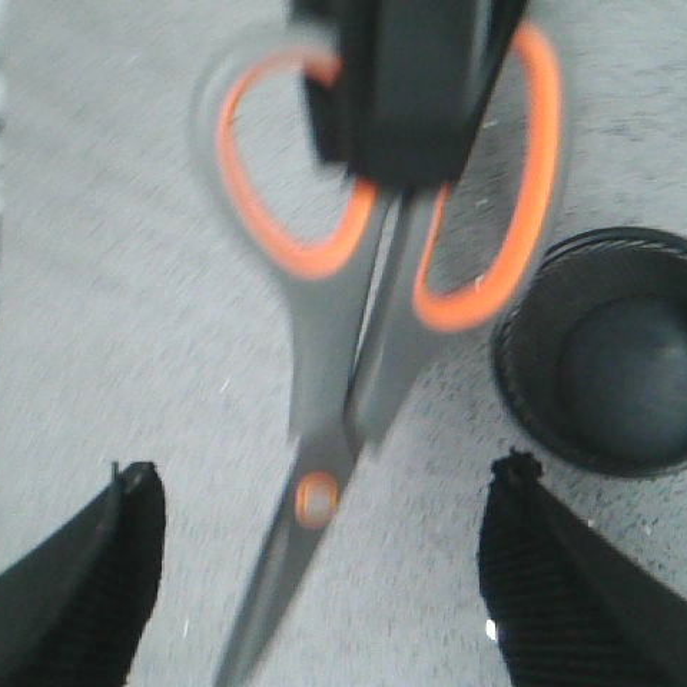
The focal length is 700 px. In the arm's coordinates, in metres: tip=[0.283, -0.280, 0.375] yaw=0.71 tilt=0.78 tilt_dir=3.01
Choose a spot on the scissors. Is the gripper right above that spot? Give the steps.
Scissors: at (358, 364)
Where the gripper would land: (614, 487)
Offset right in the image ≈ -0.011 m
Offset up in the image ≈ 0.029 m
Image right, in the arm's axes = (cos(yaw), sin(yaw)) = (cos(0.71), sin(0.71)) = (0.758, 0.652)
Image up, in the arm's axes = (-sin(yaw), cos(yaw)) = (-0.652, 0.758)
Move = offset right * image right + offset up * image up = -0.011 * (0.758, 0.652) + 0.029 * (-0.652, 0.758) = (-0.027, 0.015) m
New position = tip + move = (0.283, -0.280) + (-0.027, 0.015) = (0.256, -0.265) m
Distance to move = sqrt((-0.027)^2 + 0.015^2) = 0.031 m
Lined up (within 0.02 m)? 0.031 >= 0.02, so no
